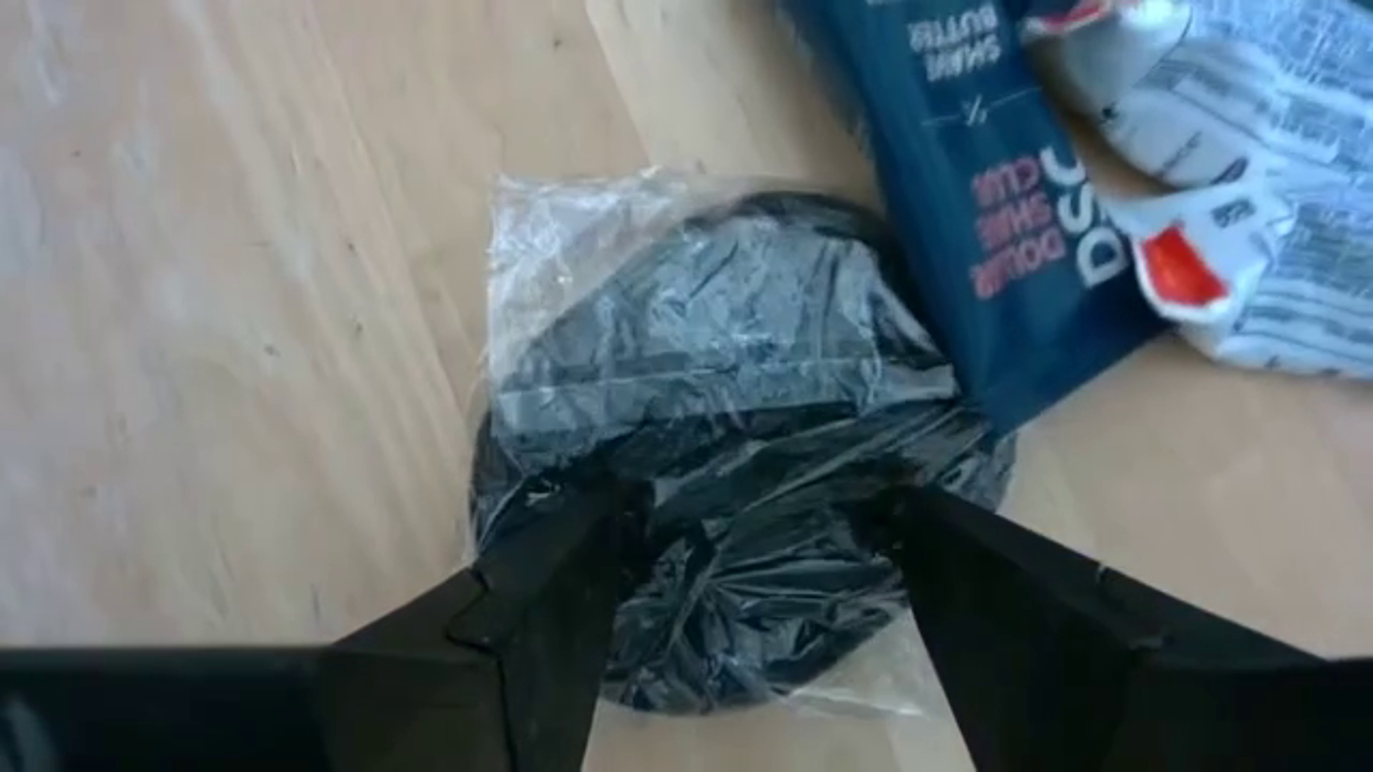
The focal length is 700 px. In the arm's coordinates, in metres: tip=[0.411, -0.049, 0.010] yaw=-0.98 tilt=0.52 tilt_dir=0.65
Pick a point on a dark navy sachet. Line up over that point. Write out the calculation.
Dark navy sachet: pixel (1005, 198)
Spot straight below the gripper: (756, 509)
Offset right in the picture ~ 0.040 m
Offset up in the picture ~ 0.049 m
Picture right, in the arm's axes = (cos(yaw), sin(yaw)) = (cos(-0.98), sin(-0.98)) = (0.557, -0.830)
Picture up, in the arm's axes = (-sin(yaw), cos(yaw)) = (0.830, 0.557)
Move = offset right * picture right + offset up * picture up = 0.040 * (0.557, -0.830) + 0.049 * (0.830, 0.557) = (0.063, -0.006) m
Goal = tip + move = (0.411, -0.049) + (0.063, -0.006) = (0.474, -0.055) m
Distance to move = sqrt(0.063**2 + (-0.006)**2) = 0.063 m
Lined up already (within 0.02 m)? 0.063 >= 0.02, so no
